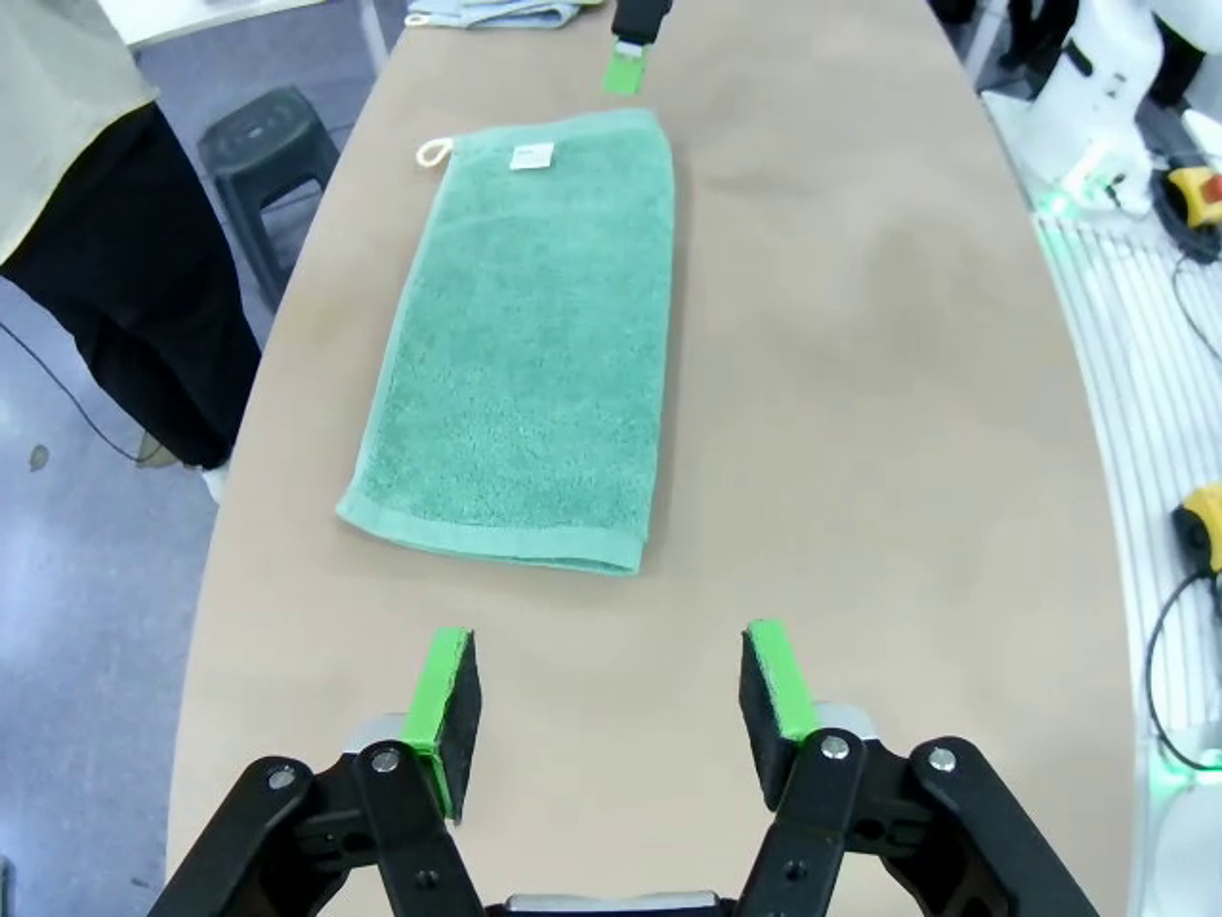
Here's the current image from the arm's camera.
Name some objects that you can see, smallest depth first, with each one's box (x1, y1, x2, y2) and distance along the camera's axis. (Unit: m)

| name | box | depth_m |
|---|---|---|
| green towel | [338, 111, 674, 575] | 0.412 |
| gray plastic stool | [199, 88, 338, 309] | 1.173 |

